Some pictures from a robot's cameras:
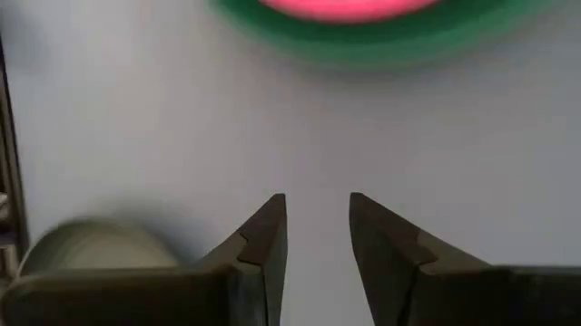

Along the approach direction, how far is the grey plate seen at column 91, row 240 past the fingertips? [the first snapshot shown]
About 8.7 cm
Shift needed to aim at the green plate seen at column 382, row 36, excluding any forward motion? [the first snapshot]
3.2 cm to the right and 6.3 cm up
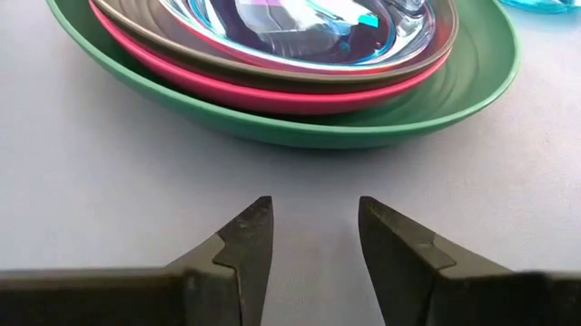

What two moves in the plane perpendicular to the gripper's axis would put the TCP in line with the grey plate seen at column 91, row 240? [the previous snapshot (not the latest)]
15.8 cm to the left and 7.3 cm down
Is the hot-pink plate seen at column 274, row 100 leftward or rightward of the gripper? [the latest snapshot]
Left
